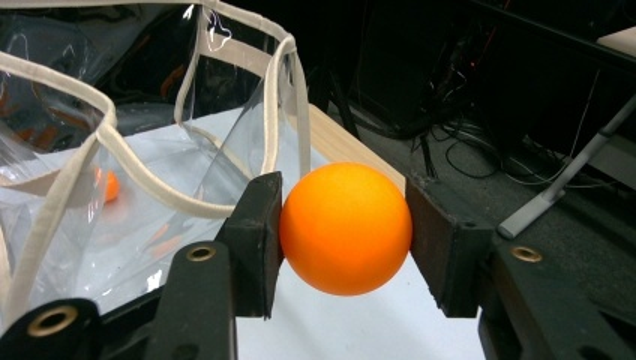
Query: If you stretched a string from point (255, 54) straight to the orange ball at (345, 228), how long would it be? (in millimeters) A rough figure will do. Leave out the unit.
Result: 309
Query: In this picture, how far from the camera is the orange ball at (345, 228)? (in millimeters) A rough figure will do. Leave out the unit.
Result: 82
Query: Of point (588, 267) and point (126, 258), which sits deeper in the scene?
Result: point (588, 267)
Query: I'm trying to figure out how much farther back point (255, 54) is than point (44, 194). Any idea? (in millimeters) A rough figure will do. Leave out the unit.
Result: 144
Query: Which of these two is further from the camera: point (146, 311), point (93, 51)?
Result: point (93, 51)
